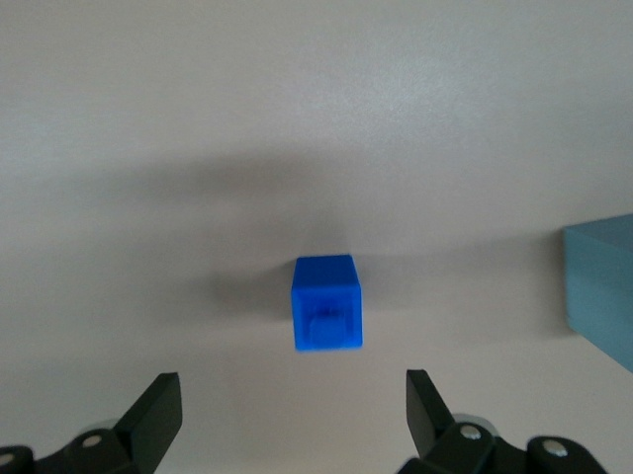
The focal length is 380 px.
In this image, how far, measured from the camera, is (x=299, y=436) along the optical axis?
34.5 centimetres

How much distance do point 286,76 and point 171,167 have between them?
0.11 metres

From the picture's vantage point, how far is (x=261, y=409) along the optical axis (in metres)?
0.34

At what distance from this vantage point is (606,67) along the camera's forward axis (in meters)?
0.28

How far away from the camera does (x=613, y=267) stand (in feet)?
0.83

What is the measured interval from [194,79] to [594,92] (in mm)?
293

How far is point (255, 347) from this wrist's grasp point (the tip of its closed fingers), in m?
0.18

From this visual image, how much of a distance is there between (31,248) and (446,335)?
345mm

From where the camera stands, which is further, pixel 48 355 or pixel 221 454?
pixel 221 454

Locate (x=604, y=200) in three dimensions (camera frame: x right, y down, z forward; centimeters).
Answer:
(22.5, -2.9, 29.9)

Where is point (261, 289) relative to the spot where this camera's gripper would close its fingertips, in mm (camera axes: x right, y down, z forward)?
(-39, -11, 156)

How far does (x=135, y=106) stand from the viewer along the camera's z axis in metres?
0.27

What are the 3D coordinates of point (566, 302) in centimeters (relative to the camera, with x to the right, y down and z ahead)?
(20.4, 5.4, 31.4)

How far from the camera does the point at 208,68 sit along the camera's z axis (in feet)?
0.88

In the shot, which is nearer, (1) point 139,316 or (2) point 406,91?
(2) point 406,91

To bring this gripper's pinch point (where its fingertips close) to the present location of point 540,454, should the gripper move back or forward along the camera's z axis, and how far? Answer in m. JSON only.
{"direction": "back", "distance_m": 0.068}

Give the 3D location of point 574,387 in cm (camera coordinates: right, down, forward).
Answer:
(22.7, 13.5, 33.8)

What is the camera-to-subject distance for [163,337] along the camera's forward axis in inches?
12.53

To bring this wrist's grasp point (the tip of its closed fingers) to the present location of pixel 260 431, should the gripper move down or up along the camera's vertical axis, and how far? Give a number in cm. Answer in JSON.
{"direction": "down", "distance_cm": 12.2}

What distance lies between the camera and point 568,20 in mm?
266

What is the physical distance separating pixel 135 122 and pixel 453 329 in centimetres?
30.0

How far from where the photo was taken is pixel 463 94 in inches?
10.93

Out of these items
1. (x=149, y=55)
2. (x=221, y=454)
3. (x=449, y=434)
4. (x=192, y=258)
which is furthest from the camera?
(x=221, y=454)

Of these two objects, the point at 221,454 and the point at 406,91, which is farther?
the point at 221,454

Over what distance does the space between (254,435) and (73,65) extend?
0.33 m

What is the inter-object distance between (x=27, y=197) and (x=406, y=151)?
29.0 centimetres

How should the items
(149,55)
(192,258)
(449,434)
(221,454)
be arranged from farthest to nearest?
(221,454) > (192,258) > (149,55) > (449,434)
